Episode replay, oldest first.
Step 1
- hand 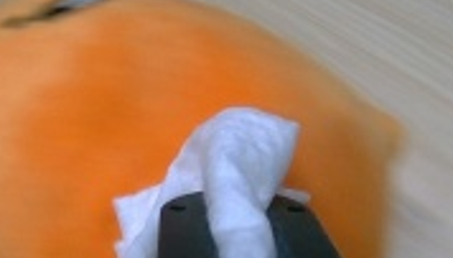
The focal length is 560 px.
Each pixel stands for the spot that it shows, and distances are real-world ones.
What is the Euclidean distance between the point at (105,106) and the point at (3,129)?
0.021 m
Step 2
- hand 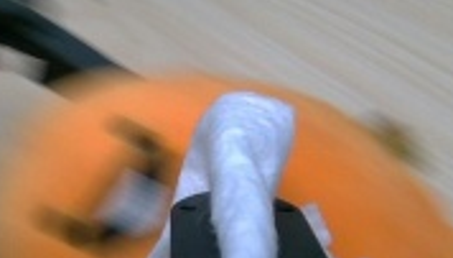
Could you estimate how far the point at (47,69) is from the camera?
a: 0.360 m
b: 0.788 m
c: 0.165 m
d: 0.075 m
c
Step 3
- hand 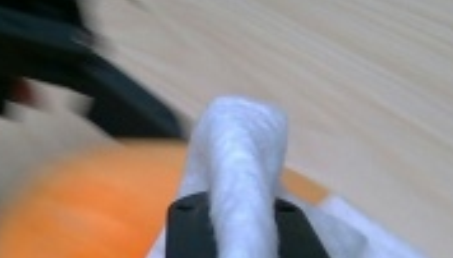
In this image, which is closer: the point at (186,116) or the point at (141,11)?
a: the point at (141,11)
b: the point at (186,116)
b
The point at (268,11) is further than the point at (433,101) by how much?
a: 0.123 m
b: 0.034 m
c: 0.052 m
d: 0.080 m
d
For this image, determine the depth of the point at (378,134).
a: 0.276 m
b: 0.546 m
a
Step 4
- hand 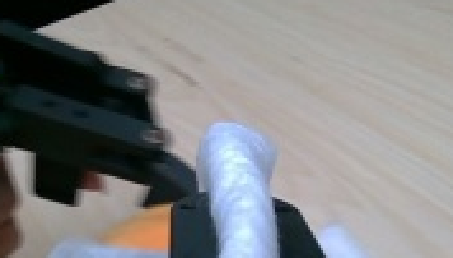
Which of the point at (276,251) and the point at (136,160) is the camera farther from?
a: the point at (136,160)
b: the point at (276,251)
a
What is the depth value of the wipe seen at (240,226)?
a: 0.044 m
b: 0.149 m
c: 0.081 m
c
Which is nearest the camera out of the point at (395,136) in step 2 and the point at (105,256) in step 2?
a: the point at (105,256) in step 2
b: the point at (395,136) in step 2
a
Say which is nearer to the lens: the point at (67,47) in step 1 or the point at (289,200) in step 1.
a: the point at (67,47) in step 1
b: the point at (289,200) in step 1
b
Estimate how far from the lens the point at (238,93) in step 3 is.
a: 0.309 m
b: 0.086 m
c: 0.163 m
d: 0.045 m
a
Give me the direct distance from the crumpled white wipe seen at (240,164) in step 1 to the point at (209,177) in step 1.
0.006 m
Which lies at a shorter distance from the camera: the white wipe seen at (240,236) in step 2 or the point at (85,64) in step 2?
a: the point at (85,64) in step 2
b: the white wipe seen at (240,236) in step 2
b
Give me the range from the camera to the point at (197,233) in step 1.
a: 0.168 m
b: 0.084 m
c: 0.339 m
b
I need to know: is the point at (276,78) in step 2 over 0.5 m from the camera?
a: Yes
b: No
b
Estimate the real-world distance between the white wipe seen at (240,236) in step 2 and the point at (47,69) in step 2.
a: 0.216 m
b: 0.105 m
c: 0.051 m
b
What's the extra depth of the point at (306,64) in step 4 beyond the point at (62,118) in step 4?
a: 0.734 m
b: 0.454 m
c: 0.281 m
c
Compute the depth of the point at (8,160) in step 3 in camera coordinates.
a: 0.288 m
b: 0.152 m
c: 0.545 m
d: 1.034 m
a
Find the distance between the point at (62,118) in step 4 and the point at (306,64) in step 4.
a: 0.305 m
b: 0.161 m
a
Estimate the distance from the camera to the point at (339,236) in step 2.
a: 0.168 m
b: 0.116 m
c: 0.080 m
b
